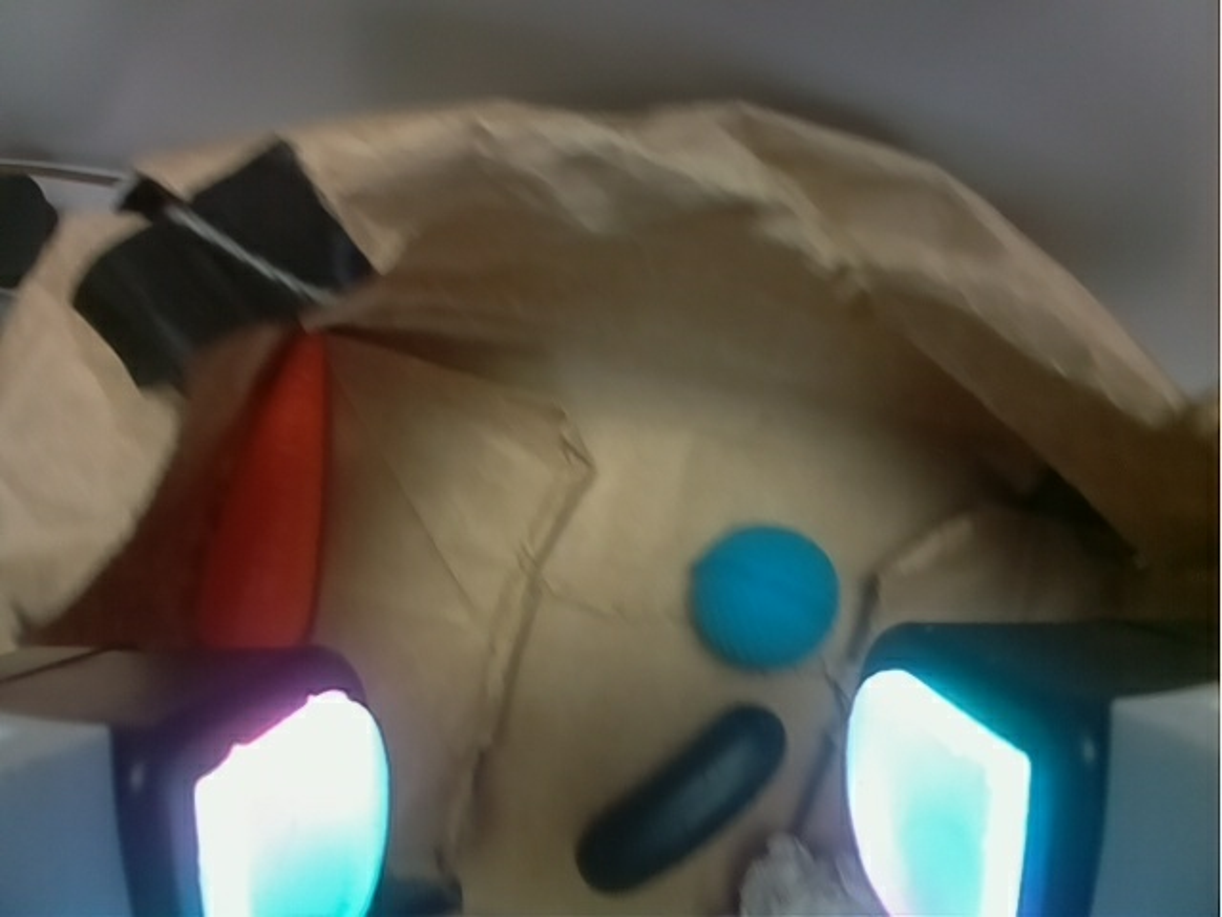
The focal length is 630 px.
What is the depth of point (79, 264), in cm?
8.8
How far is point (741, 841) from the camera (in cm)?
18.8
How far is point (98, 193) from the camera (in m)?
0.216
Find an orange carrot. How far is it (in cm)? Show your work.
Position in the image: (260, 568)
Endpoints: (229, 487), (324, 497)
Span in pixels = √((324 − 229)² + (497 − 487)²) = 96 px
Actual span ≈ 2.7 cm
Depth = focal length × actual span ÷ span in pixels = 630 × 2.7 ÷ 96 = 17.7 cm
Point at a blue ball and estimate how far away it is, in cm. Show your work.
Position in the image: (766, 591)
Endpoints: (692, 597), (837, 597)
Span in pixels = 837 − 692 = 145 px
Actual span ≈ 3.9 cm
Depth = focal length × actual span ÷ span in pixels = 630 × 3.9 ÷ 145 = 16.9 cm
